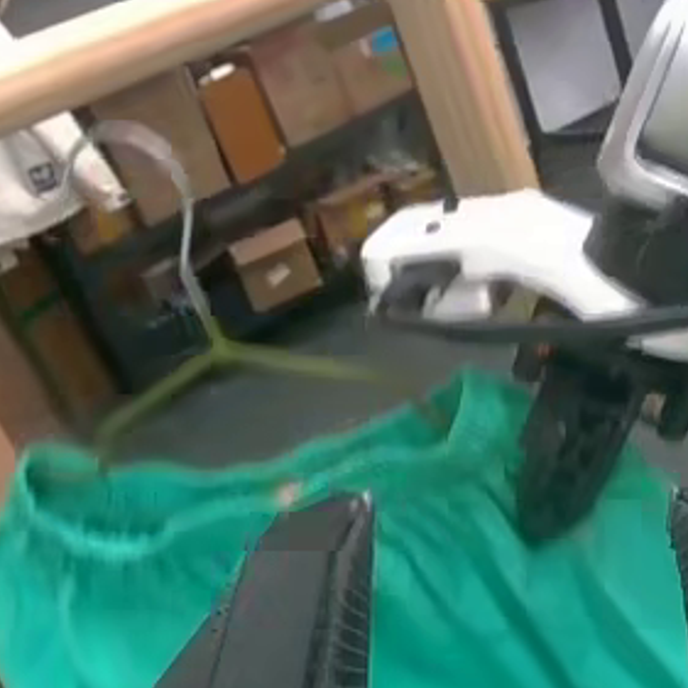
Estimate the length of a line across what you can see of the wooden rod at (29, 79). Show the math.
Real size: about 2.4 cm
Edges: (16, 44), (43, 115)
Size in the image = sqrt((43 - 16)^2 + (115 - 44)^2) = 76 px
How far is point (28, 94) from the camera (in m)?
0.31
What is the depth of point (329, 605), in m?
0.07
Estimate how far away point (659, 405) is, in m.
0.30
